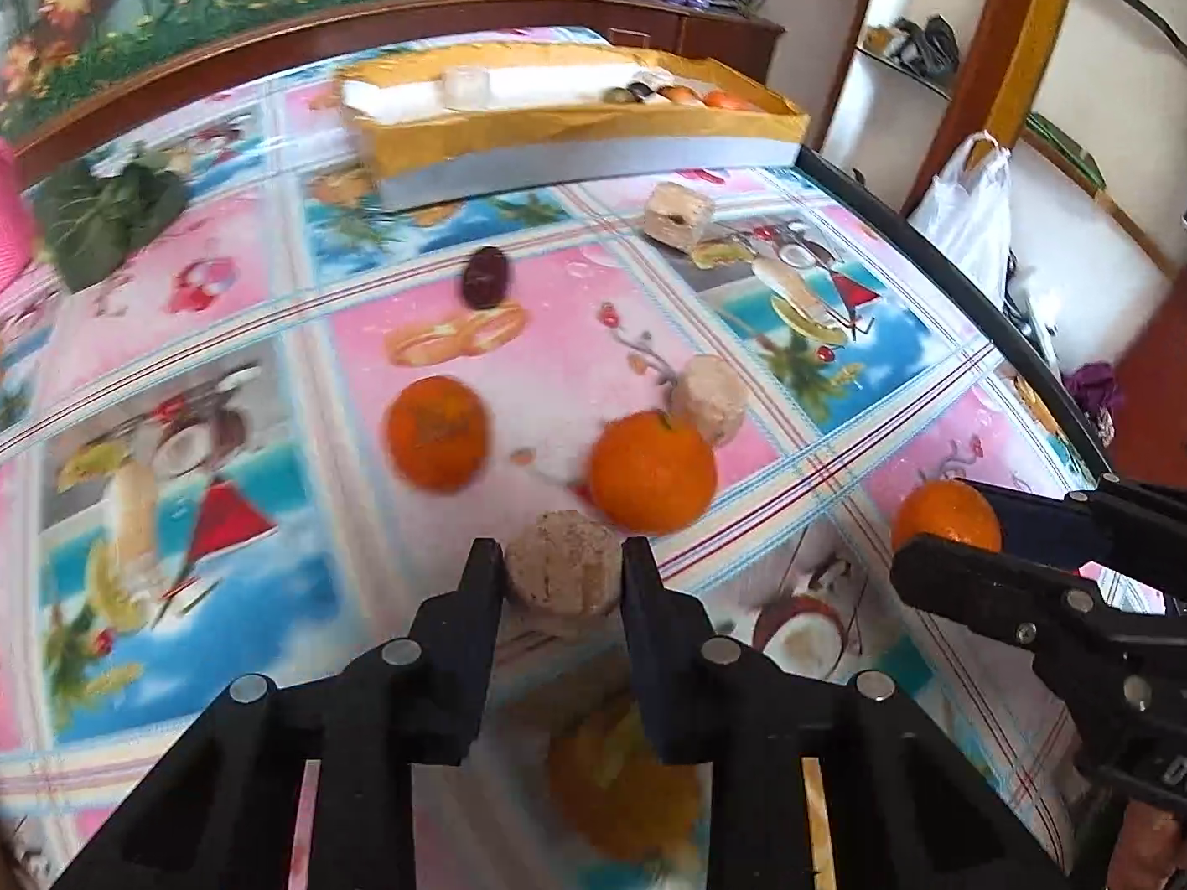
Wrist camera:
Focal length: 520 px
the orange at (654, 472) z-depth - 13 centimeters.
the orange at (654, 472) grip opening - 4 centimeters.
